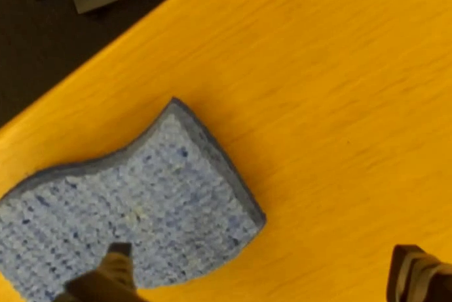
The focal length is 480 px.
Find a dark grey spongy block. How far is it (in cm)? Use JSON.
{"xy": [159, 195], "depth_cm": 19.6}
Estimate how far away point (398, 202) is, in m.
0.210
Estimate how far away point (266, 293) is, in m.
0.230
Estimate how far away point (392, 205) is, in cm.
21.0
